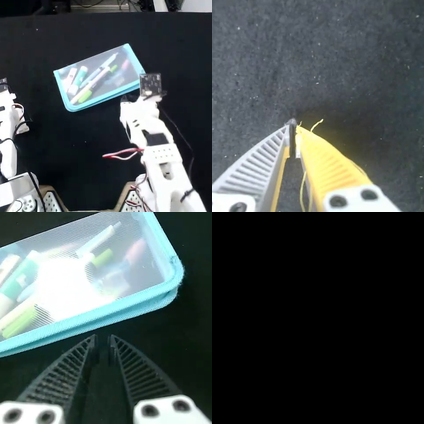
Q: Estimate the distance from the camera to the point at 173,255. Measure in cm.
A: 19.2 cm
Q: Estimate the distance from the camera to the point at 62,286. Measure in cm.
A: 23.1 cm
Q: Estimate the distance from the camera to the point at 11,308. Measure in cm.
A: 22.5 cm
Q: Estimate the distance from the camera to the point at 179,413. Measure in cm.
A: 7.6 cm
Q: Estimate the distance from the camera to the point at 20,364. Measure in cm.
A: 20.2 cm
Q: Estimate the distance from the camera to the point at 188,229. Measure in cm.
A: 23.3 cm
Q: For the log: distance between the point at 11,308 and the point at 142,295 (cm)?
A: 14.3 cm
